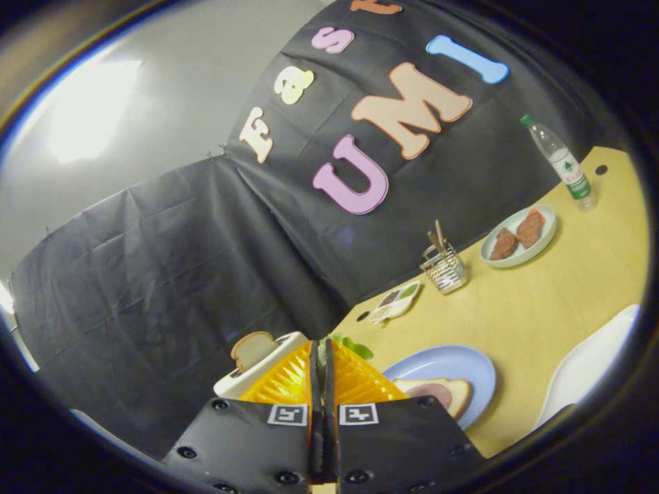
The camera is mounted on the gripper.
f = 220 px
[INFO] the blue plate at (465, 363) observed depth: 211 mm
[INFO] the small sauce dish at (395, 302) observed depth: 621 mm
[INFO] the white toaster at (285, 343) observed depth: 350 mm
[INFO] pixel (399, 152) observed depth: 698 mm
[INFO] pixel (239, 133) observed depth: 1128 mm
